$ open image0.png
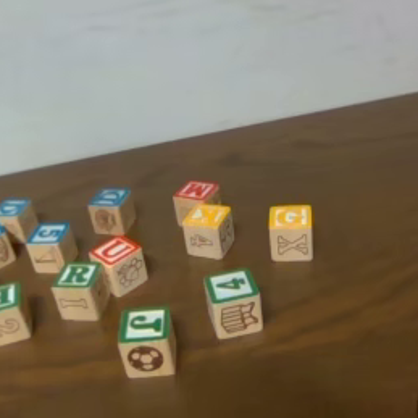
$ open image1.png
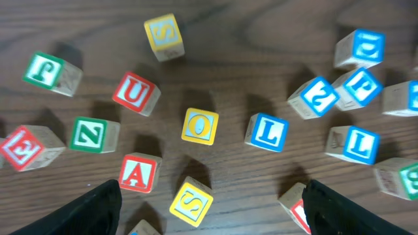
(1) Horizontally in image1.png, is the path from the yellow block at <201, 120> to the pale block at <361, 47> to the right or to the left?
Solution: right
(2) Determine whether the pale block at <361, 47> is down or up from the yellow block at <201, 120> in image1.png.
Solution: up
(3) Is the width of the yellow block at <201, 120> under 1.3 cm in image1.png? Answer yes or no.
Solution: no
